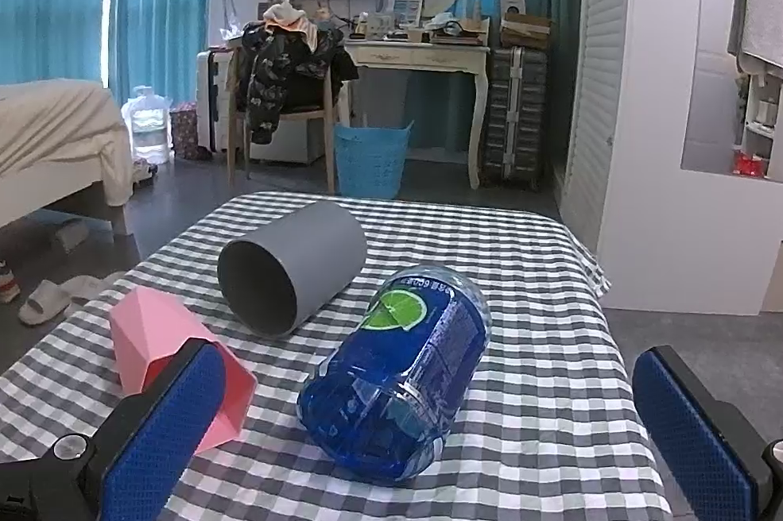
the grey cup physical width (inches): 3
the blue plastic bottle at pixel column 381, row 403 physical width (inches): 2
Distance (the pink block at pixel column 151, row 323, the blue plastic bottle at pixel column 381, row 403) (inches): 5
